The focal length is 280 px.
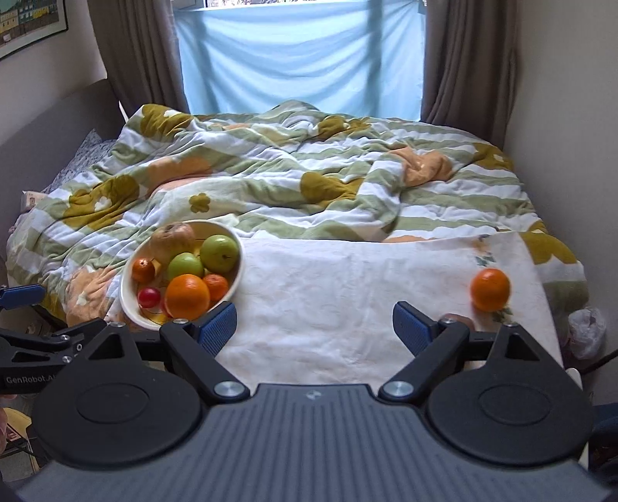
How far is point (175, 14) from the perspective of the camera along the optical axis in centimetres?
105.6

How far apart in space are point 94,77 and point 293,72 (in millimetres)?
1148

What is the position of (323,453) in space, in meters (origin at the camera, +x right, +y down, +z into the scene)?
(0.002, 0.035, 0.037)

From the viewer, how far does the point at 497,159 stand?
923 millimetres

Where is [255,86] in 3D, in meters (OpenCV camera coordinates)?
(-0.300, -0.806, 1.376)

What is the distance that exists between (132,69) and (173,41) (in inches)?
11.15

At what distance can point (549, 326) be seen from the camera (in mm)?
277

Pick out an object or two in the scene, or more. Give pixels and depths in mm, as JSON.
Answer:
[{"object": "tangerine", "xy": [489, 290], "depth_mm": 304}]

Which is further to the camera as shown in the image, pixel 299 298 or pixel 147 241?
pixel 147 241

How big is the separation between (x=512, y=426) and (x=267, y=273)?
0.37m

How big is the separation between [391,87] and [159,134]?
113.0cm

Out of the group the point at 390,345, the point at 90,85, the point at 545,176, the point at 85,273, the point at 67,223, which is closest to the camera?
the point at 390,345

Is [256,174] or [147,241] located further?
[256,174]

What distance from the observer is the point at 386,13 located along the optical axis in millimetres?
1039

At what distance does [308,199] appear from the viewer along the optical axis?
2.546 feet

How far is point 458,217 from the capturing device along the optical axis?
28.44 inches

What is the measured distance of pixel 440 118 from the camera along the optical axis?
122.4 centimetres

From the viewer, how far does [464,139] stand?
1036mm
